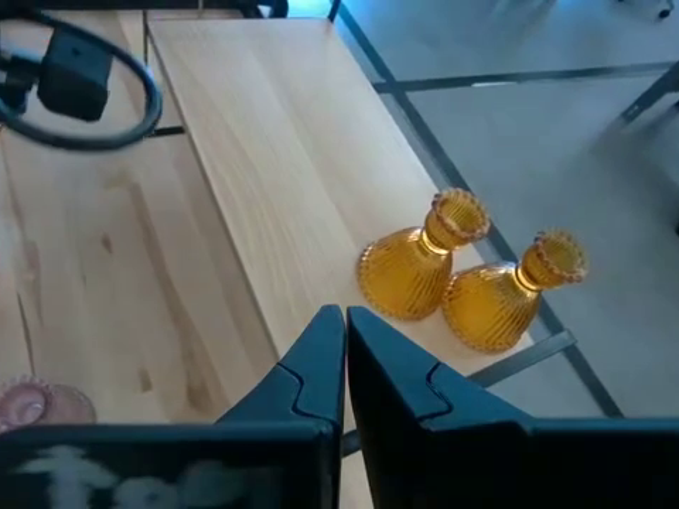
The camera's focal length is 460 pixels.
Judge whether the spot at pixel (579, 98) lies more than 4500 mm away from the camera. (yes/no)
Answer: No.
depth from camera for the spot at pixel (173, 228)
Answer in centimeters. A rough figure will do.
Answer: 48 cm.
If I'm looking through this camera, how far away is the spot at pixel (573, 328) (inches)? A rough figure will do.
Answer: 69 in.
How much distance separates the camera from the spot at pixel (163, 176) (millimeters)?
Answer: 504 mm.
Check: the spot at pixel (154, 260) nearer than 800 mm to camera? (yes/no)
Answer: Yes.
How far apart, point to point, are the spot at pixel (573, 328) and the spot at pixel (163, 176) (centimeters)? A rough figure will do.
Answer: 167 cm.
